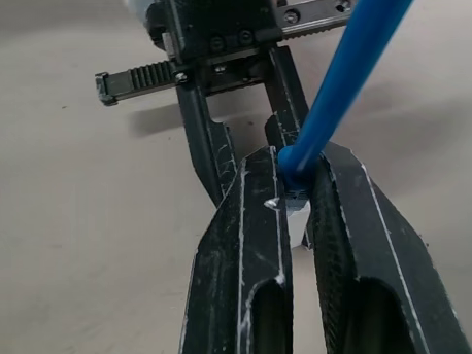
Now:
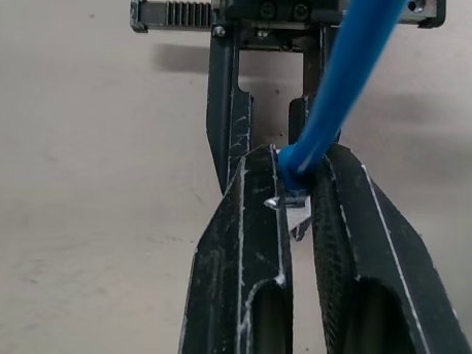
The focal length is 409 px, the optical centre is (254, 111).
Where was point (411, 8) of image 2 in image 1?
[340, 10]
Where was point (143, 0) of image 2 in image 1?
[106, 74]
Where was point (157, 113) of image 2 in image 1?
[146, 174]
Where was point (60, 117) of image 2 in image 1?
[57, 206]
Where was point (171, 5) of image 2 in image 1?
[133, 71]
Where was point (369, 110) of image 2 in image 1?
hidden
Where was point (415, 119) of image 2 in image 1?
[382, 108]
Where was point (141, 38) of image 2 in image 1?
[114, 112]
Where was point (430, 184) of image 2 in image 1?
[414, 160]
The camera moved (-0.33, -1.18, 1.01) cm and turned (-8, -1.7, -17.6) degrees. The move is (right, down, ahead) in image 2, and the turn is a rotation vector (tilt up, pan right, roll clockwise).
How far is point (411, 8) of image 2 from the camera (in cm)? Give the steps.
Same point in image 1: (340, 10)
Lens distortion: small
Corrected for the turn = (340, 10) rotated by (8, 1.7, 17.6) degrees = (393, -18)
Parallax in y = -18 - 8 = -26 px
Pixels from centre = -18 - 111 = -129 px
Depth = (focal length * move down - pixels from centre * move ahead) / parallax = (409 * (-1.18) - (-129) * 1.01) / (-26) = (-482.62 - (-130.29)) / (-26) = -352.33 / (-26) = 13.6 cm
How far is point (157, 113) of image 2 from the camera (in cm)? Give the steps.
Same point in image 1: (146, 174)
Lens distortion: small
Corrected for the turn = (146, 174) rotated by (8, 1.7, 17.6) degrees = (154, 84)
Parallax in y = 84 - 113 = -29 px
Pixels from centre = 84 - 111 = -27 px
Depth = (focal length * move down - pixels from centre * move ahead) / parallax = (409 * (-1.18) - (-27) * 1.01) / (-29) = (-482.62 - (-27.27)) / (-29) = -455.35 / (-29) = 15.7 cm
